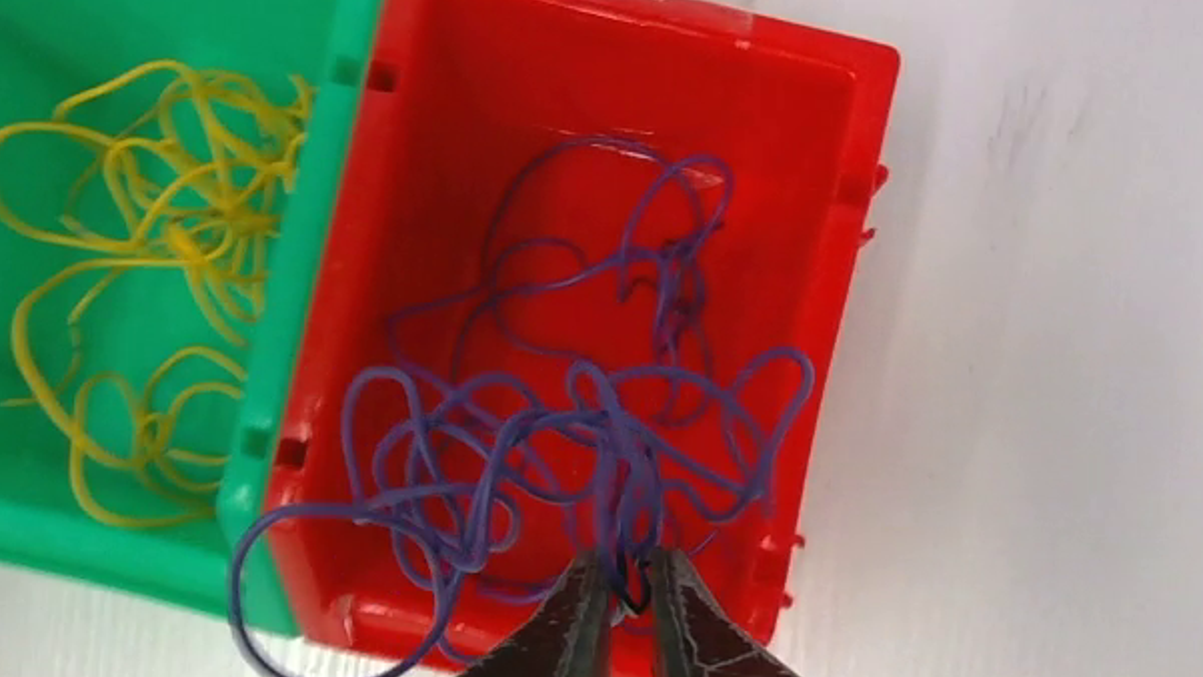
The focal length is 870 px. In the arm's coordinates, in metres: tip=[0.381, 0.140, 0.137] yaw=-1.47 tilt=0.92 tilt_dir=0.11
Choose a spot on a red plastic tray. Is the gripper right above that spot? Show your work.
Red plastic tray: pixel (519, 63)
Spot straight below the gripper: (638, 530)
Offset right in the image: about -0.030 m
Offset up in the image: about 0.123 m
Image right, in the arm's axes = (cos(yaw), sin(yaw)) = (cos(-1.47), sin(-1.47)) = (0.101, -0.995)
Image up, in the arm's axes = (-sin(yaw), cos(yaw)) = (0.995, 0.101)
Move = offset right * image right + offset up * image up = -0.030 * (0.101, -0.995) + 0.123 * (0.995, 0.101) = (0.119, 0.042) m
Goal = tip + move = (0.381, 0.140) + (0.119, 0.042) = (0.500, 0.182) m
Distance to move = sqrt(0.119^2 + 0.042^2) = 0.126 m
Lined up (within 0.02 m)? 0.126 >= 0.02, so no
